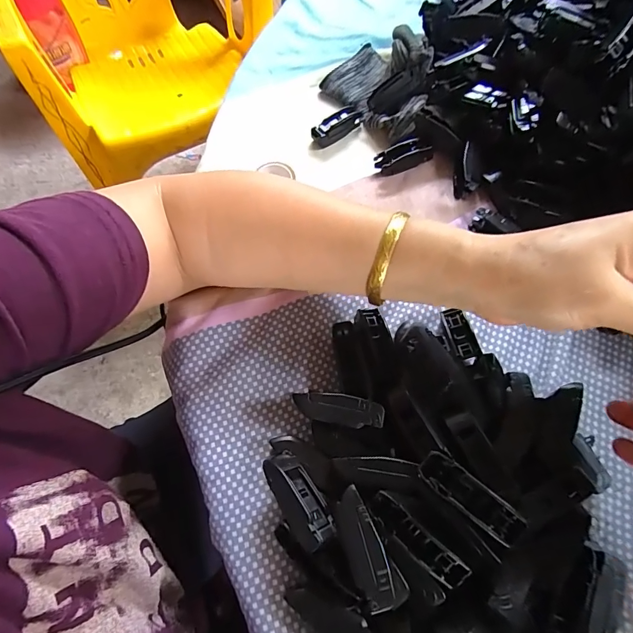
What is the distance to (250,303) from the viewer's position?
0.297 metres

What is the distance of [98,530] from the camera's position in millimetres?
227

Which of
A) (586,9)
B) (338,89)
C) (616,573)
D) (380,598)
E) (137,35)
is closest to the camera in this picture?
(380,598)

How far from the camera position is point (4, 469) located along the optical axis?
0.194 meters

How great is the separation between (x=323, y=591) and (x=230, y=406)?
0.121 meters

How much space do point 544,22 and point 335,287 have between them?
26.6 cm

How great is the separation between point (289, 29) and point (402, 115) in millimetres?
179

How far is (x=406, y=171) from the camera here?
34.7cm

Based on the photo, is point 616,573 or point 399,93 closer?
point 616,573

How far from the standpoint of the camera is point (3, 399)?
195 mm

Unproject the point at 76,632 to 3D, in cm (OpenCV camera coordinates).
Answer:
(-12.6, 16.6, 20.4)

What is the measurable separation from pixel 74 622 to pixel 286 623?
111 millimetres

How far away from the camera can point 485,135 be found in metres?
0.335

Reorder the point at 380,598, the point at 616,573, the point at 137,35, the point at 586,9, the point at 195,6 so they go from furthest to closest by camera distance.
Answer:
the point at 195,6 → the point at 137,35 → the point at 586,9 → the point at 616,573 → the point at 380,598

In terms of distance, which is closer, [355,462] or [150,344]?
[355,462]

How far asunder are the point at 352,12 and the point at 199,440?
1.565ft

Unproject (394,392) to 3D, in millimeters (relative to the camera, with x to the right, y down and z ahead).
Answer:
(47, 46, 241)

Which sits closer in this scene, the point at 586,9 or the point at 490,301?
the point at 490,301

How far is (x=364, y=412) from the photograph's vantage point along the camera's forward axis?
0.236 meters

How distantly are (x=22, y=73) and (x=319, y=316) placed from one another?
916 mm

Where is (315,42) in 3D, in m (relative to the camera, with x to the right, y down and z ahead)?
(-0.001, -0.285, 0.426)

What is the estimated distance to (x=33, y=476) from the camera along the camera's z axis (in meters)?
0.208

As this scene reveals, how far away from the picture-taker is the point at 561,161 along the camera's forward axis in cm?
30.6
